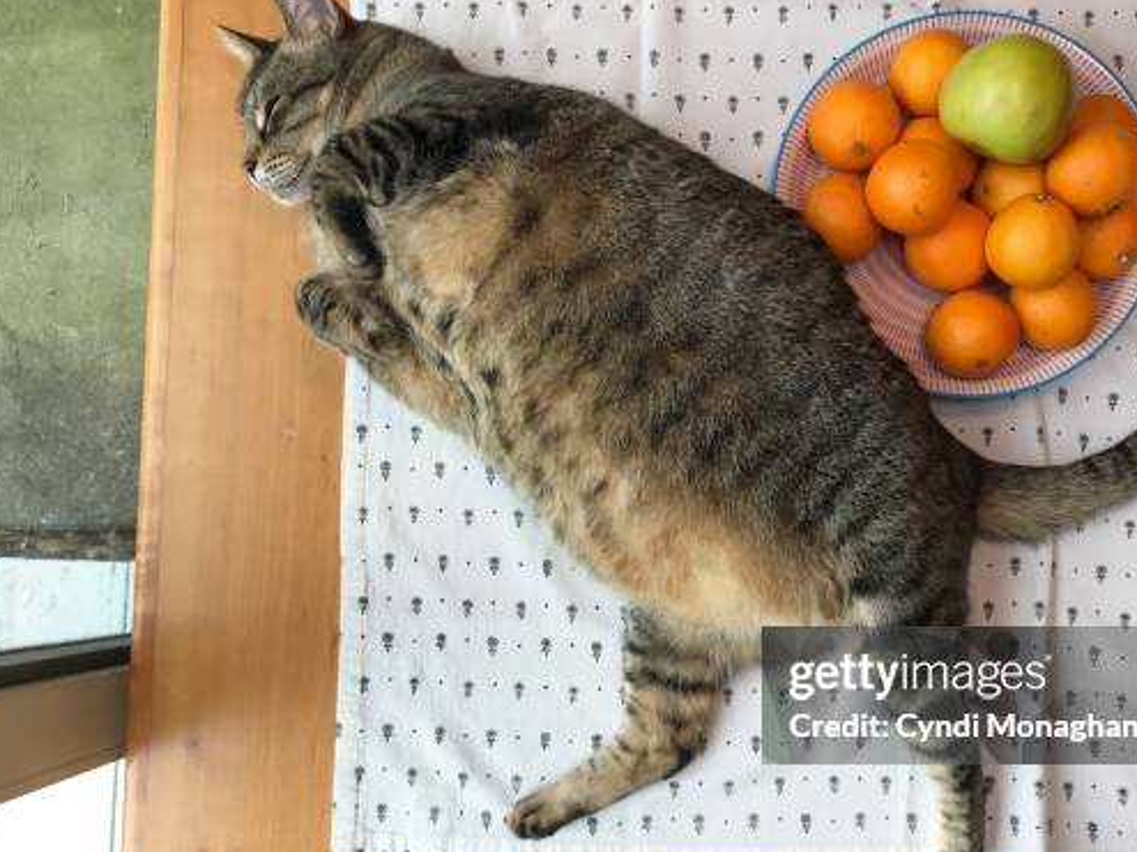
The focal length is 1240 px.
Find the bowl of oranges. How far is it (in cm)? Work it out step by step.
Position in the image: (977, 210)
Opposite edges: (838, 63), (1110, 335)
Size in the image = √((1110 - 838)² + (335 - 63)²) = 385 px
Physical size ≈ 24.9 cm
Distance = focal length · physical size / size in the image = 1240 · 24.9 / 385 = 80.2 cm
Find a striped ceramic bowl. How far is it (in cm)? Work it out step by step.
Position in the image: (884, 261)
Opposite edges: (884, 31), (1046, 381)
Size in the image = √((1046 - 884)² + (381 - 31)²) = 386 px
Physical size ≈ 26.1 cm
Distance = focal length · physical size / size in the image = 1240 · 26.1 / 386 = 83.8 cm
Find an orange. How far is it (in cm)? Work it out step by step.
Position in the image: (852, 125)
Opposite edges: (815, 153), (891, 95)
Size in the image = √((891 - 815)² + (153 - 95)²) = 96 px
Physical size ≈ 6.2 cm
Distance = focal length · physical size / size in the image = 1240 · 6.2 / 96 = 80.1 cm
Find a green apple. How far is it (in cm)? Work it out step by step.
Position in the image: (1009, 100)
Opposite edges: (944, 127), (1069, 72)
Size in the image = √((1069 - 944)² + (127 - 72)²) = 137 px
Physical size ≈ 8.2 cm
Distance = focal length · physical size / size in the image = 1240 · 8.2 / 137 = 74.2 cm
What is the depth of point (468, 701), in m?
0.846
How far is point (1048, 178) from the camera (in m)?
0.779
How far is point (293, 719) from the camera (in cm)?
84.1
